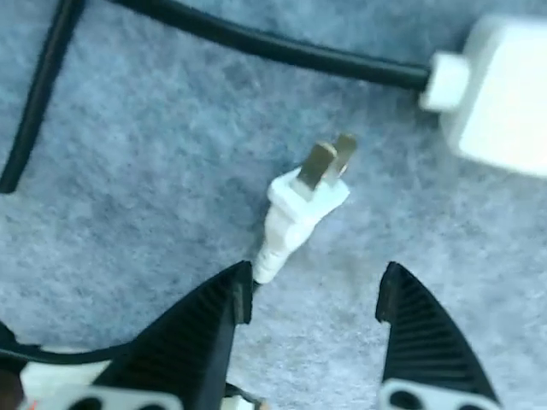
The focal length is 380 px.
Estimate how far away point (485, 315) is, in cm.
13.2
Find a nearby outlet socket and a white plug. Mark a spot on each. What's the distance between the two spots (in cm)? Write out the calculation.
Nearby outlet socket: pixel (505, 93), depth: about 7.6 cm
White plug: pixel (303, 206), depth: about 10.0 cm
Gap across the image: about 4.4 cm
Depth gap = 10.0 - 7.6 = 2.4 cm
Total distance = sqrt(gap across the image^2 + depth gap^2) = sqrt(4.4^2 + 2.4^2) = 5.0 cm
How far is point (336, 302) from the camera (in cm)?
13.6
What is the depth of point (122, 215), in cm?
12.5
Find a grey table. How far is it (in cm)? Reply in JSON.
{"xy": [154, 196], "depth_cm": 11.9}
